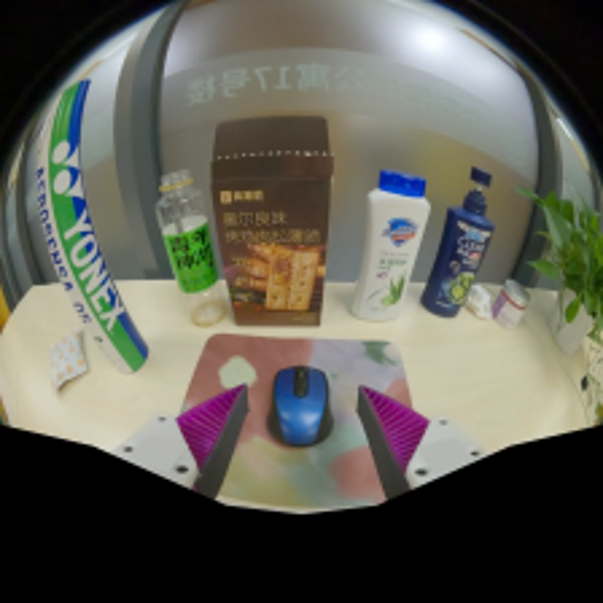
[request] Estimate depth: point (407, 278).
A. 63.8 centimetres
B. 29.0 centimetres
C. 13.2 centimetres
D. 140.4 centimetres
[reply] B
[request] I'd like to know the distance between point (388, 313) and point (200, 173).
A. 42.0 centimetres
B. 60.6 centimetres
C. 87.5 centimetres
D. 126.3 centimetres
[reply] A
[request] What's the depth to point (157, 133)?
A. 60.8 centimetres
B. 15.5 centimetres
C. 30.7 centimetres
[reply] C
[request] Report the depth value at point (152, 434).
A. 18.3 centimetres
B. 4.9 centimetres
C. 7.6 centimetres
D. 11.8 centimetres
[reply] C
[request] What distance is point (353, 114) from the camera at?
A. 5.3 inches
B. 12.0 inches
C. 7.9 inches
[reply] B
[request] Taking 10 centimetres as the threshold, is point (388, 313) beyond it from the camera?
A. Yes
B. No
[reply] A
